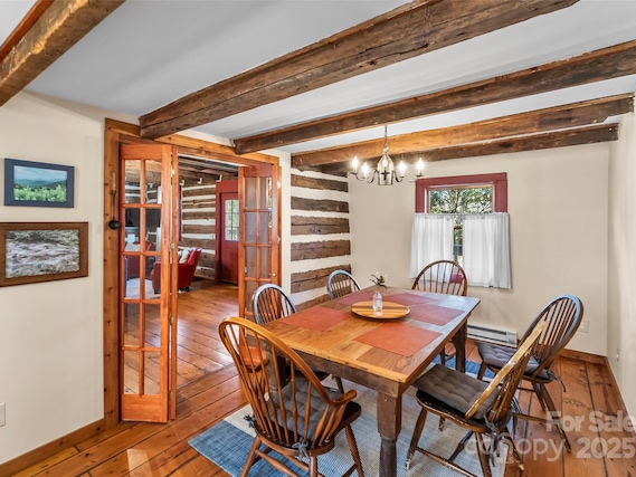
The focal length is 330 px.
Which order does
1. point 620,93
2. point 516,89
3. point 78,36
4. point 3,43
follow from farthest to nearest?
point 620,93 → point 516,89 → point 3,43 → point 78,36

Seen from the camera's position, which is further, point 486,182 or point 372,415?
point 486,182

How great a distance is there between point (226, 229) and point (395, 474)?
6.49 m

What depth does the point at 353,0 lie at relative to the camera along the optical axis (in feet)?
3.92

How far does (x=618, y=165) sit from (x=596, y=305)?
1424 millimetres

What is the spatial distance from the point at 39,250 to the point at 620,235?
14.0 feet

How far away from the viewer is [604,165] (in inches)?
132

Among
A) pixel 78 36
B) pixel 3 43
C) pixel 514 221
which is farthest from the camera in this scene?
pixel 514 221

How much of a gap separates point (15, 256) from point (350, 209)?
12.8 ft

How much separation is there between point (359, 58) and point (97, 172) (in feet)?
6.27

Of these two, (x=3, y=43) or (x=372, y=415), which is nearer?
(x=3, y=43)

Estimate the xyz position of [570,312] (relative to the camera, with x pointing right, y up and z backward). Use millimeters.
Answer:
(1734, -508, -2345)

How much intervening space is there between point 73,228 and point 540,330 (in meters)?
2.71

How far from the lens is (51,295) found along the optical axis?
6.62 ft

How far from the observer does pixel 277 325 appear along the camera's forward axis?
210cm

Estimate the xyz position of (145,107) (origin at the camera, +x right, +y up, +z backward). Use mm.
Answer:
(-1204, 912, -2239)

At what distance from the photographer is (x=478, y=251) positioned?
12.9 feet

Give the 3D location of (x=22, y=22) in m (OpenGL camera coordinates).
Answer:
(-1.17, 0.85, -1.25)

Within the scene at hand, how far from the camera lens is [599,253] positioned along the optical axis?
3.42 meters

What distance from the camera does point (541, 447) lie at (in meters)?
2.21

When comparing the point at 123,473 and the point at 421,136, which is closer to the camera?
the point at 123,473

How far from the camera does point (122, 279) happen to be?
2.38m

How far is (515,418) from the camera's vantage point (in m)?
2.26
